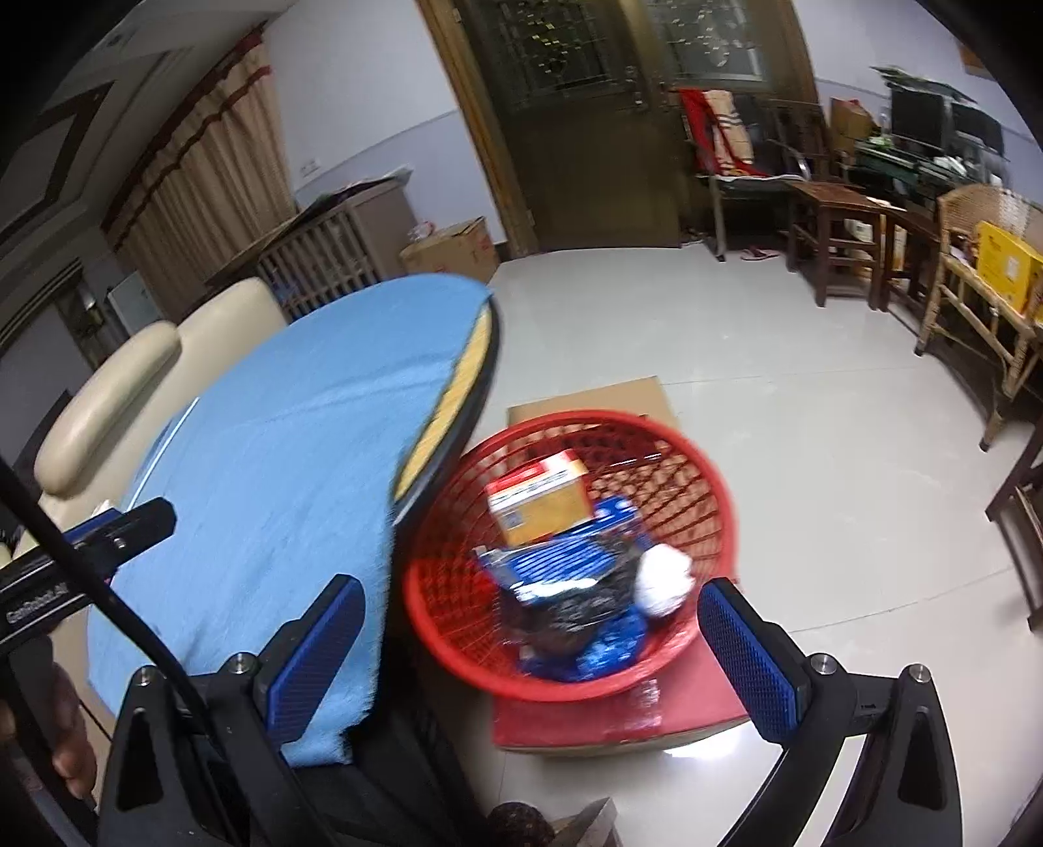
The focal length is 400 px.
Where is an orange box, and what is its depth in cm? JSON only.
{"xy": [545, 499], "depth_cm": 33.2}
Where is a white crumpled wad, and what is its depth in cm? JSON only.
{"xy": [665, 577], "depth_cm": 29.0}
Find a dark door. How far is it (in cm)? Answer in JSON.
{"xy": [587, 131], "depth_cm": 165.5}
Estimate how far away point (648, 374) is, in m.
1.26
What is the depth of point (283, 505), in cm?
30.8
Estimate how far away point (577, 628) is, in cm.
23.8
